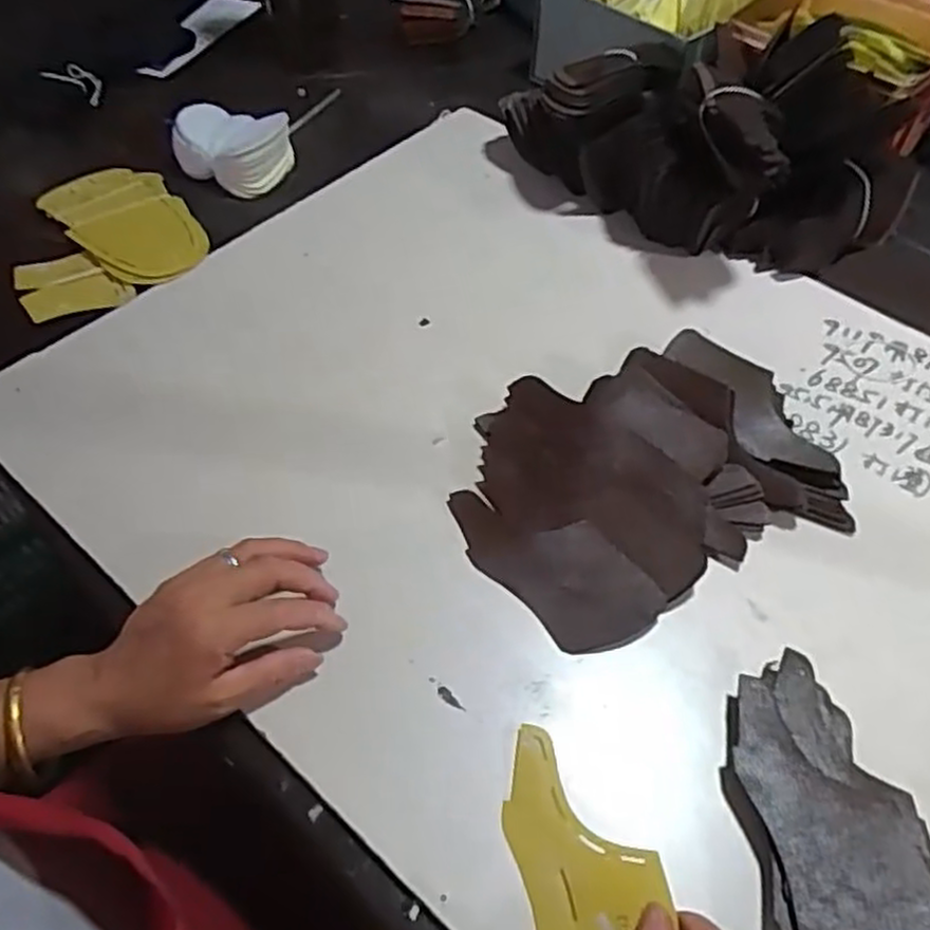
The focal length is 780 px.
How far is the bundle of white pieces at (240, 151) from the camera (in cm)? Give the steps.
Edges: (172, 149), (293, 149)
Physical span ~ 12.0 cm
Span in pixels = 293 - 172 = 121 px
Distance = focal length * physical span / span in pixels = 780 * 12.0 / 121 = 77.4 cm
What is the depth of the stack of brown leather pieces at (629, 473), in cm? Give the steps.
Edges: (467, 554), (783, 400)
Physical span ~ 23.9 cm
Span in pixels = sqrt((783 - 467)**2 + (554 - 400)**2) = 352 px
Distance = focal length * physical span / span in pixels = 780 * 23.9 / 352 = 53.0 cm
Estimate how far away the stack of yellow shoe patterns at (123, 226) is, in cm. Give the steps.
Edges: (81, 176), (182, 273)
Physical span ~ 12.8 cm
Span in pixels = sqrt((182 - 81)**2 + (273 - 176)**2) = 140 px
Distance = focal length * physical span / span in pixels = 780 * 12.8 / 140 = 71.3 cm
